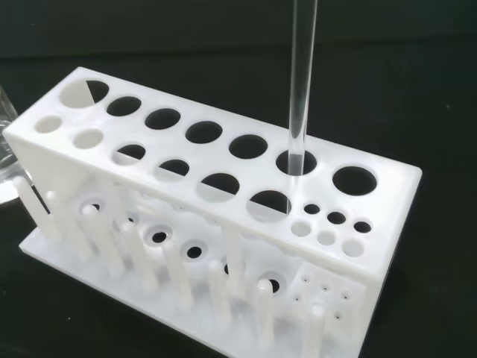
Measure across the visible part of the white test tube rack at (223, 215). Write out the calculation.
Real size ~ 13.2 cm
Edge pixels: (162, 322), (225, 111)
Size in pixels = sqrt((225 - 162)**2 + (322 - 111)**2) = 220 px
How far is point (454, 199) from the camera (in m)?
0.327
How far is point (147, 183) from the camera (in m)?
0.235
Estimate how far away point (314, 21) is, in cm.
16.1
